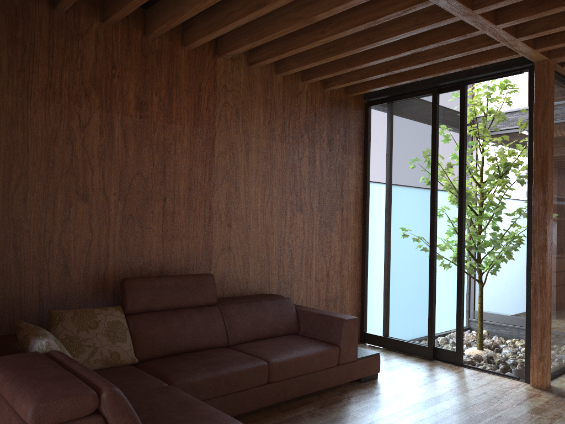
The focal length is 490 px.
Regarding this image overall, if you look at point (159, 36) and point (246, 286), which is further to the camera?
point (246, 286)

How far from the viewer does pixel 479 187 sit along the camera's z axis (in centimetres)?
487

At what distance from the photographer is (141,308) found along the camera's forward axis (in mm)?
2883

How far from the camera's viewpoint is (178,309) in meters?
3.03

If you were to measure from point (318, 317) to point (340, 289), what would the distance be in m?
0.99

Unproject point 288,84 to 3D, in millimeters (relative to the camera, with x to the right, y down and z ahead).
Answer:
(-18, -1062, 3998)

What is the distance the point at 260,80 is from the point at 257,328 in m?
1.88

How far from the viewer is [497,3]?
2586mm

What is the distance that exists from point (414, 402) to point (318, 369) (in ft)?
2.09

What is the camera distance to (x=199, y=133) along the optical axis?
344cm

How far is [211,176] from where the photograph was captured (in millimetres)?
3500

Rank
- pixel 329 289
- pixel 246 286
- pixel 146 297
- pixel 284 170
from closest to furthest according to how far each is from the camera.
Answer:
1. pixel 146 297
2. pixel 246 286
3. pixel 284 170
4. pixel 329 289

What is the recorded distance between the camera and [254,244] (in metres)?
3.76

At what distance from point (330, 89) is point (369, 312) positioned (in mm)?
2059

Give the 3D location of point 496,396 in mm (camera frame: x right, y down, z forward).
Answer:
(1357, 1194, 3225)

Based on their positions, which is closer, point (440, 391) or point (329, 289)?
point (440, 391)

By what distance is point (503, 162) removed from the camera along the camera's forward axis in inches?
180

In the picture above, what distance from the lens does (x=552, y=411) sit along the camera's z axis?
2973mm

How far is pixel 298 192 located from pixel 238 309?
121 cm

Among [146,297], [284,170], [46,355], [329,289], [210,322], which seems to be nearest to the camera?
[46,355]

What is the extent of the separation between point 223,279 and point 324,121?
167 cm

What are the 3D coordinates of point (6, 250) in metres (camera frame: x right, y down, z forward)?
(-1.53, 0.19, 2.63)
